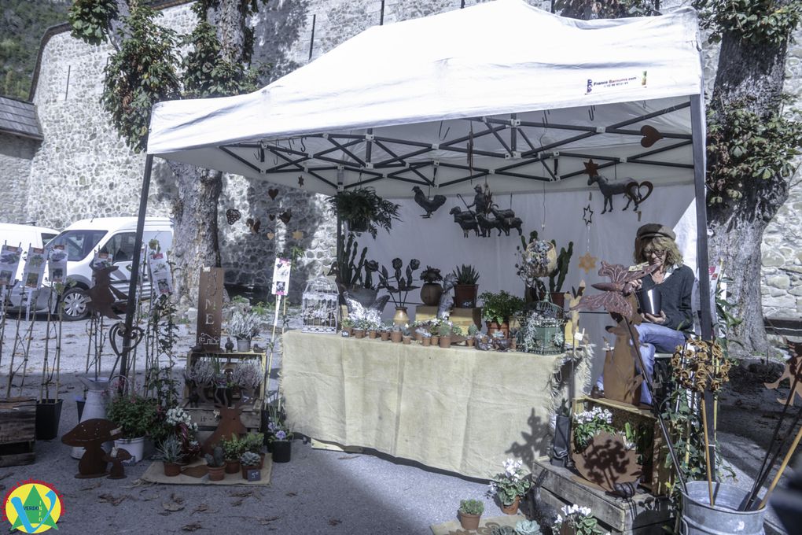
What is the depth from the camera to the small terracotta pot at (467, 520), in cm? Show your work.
Edge pixels: (457, 516), (480, 521)
Real span parallel to the image plane ≈ 11.8 cm
Apparent span = √((480 - 457)² + (521 - 516)²) = 24 px
Focal length ≈ 570 px
Distance = focal length · real span / apparent span = 570 · 11.8 / 24 = 280.2 cm
